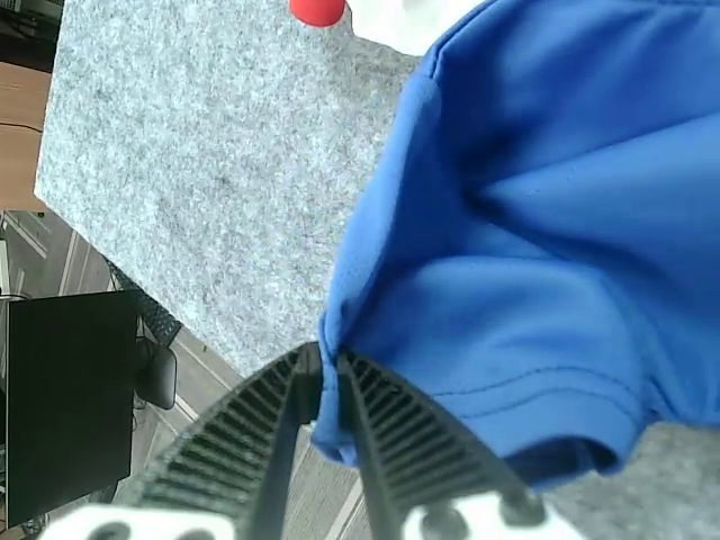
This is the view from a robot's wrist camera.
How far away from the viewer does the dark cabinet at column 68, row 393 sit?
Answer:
roughly 123.9 cm
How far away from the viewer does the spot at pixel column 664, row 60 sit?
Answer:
roughly 12.8 cm
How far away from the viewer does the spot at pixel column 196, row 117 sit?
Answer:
roughly 23.6 cm
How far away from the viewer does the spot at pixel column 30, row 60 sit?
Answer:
roughly 112.2 cm
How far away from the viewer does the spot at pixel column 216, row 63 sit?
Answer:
roughly 22.6 cm
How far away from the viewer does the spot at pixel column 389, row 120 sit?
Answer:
roughly 18.2 cm
